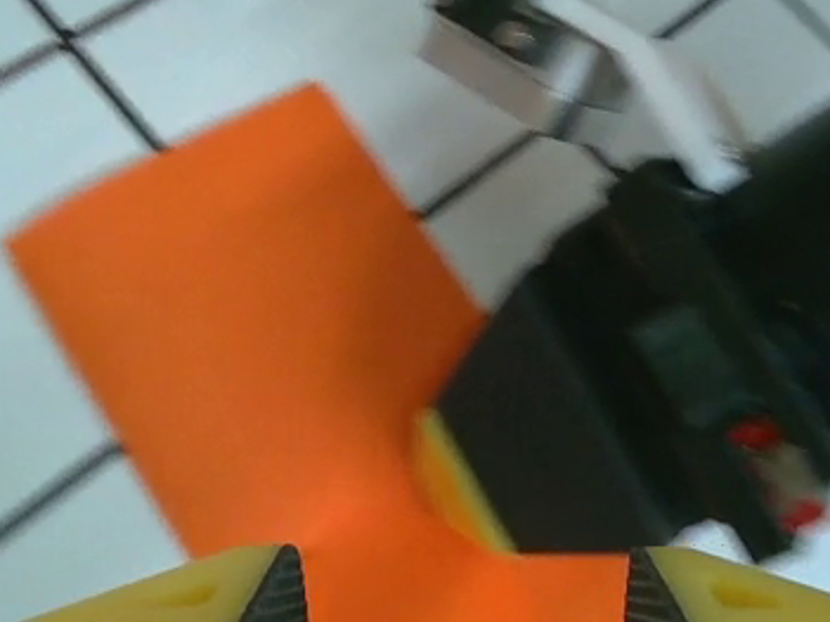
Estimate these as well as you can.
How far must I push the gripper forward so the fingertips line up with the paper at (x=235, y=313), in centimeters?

13.6 cm.

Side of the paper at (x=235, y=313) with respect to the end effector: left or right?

Left.

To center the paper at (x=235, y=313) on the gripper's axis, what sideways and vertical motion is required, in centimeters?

Left 5.7 cm; down 4.8 cm.

